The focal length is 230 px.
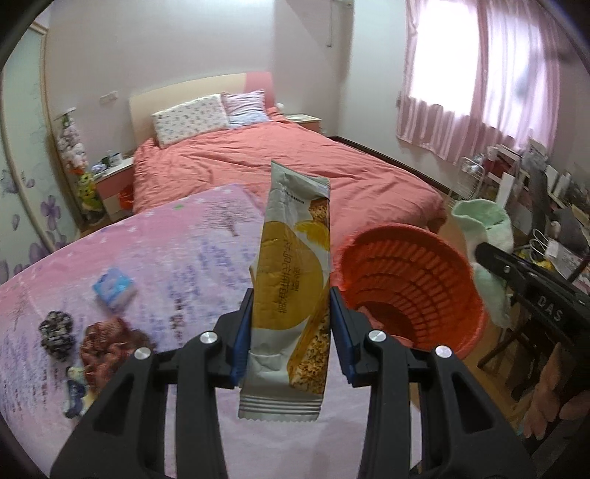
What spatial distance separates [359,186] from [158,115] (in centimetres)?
178.0

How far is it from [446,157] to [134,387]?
99.12 inches

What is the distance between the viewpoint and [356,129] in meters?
2.749

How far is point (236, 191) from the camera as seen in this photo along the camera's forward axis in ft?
1.565

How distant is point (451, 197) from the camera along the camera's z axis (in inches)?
74.96

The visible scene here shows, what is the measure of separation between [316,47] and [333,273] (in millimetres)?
2992

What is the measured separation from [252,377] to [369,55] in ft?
10.398

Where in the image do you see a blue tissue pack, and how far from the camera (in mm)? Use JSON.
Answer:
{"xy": [113, 287], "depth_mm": 242}

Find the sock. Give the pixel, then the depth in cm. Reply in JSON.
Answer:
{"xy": [487, 236], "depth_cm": 14.0}

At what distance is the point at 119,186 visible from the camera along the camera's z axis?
1.479 metres

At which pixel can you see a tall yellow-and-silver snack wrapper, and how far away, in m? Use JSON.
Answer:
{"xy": [295, 265], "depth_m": 0.107}

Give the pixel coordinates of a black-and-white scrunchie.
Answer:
(55,331)

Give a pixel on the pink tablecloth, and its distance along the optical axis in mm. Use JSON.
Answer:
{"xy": [191, 243], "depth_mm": 349}

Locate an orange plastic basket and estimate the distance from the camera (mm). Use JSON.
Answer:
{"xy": [409, 290], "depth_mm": 461}

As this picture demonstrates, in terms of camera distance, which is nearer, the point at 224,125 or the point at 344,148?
the point at 344,148

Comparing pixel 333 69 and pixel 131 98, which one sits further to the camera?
pixel 333 69

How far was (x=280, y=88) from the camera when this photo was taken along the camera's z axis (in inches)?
86.31

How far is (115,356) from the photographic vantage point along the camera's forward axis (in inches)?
5.96

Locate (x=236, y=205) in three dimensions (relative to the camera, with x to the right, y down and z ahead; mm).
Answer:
(-113, -70, 432)

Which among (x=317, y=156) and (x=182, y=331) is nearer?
(x=182, y=331)

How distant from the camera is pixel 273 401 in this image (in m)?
0.077

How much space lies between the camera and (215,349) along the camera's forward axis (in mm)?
70

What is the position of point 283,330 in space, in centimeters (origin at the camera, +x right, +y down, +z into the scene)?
(-0.4, 3.9, 9.2)
